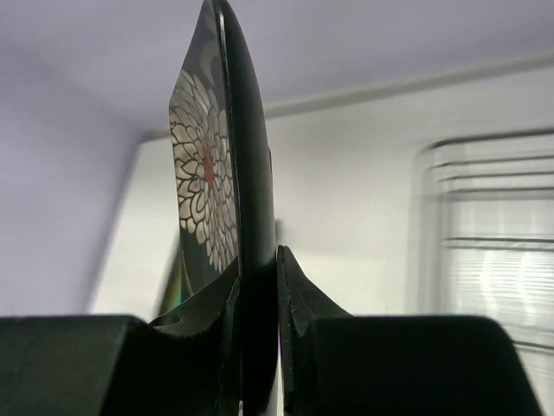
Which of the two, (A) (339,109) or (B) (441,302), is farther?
(A) (339,109)

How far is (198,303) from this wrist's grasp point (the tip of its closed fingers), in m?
0.065

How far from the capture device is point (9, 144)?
2.029 feet

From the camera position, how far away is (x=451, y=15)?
43.1 cm

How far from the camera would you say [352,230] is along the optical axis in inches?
19.48

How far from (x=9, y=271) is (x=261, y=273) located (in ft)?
2.339

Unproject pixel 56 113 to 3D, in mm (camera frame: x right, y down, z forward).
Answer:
(-451, -198, 687)

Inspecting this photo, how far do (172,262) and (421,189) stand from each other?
1.488 ft

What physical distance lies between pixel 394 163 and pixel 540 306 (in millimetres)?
247

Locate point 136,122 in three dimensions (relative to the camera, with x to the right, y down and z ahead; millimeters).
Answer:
(-353, -218, 845)

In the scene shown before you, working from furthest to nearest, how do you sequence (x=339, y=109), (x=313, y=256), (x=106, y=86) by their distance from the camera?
(x=106, y=86), (x=339, y=109), (x=313, y=256)

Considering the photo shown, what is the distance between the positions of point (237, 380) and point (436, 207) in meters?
0.426

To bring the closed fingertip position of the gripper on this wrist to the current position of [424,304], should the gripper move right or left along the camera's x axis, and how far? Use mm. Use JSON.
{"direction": "right", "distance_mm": 183}

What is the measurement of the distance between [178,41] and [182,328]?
596 mm

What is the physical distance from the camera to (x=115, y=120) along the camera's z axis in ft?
2.614

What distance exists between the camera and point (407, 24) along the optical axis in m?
0.455

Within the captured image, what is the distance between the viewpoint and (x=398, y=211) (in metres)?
0.472

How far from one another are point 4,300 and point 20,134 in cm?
30.5

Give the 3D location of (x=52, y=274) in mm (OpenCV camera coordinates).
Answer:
(-453, 128, 677)

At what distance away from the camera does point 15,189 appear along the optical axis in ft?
2.052

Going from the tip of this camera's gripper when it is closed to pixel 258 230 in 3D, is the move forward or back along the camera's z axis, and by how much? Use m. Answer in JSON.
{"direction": "back", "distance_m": 0.050}

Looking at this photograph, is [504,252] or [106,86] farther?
[106,86]

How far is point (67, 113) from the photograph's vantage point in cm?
70.6

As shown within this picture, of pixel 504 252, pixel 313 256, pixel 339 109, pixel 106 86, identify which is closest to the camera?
pixel 504 252

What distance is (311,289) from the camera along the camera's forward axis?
3.76 inches

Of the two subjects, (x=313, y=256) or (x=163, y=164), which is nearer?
(x=313, y=256)

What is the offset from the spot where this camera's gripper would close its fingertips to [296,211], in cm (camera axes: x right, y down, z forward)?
(3.4, -1.8, 40.5)
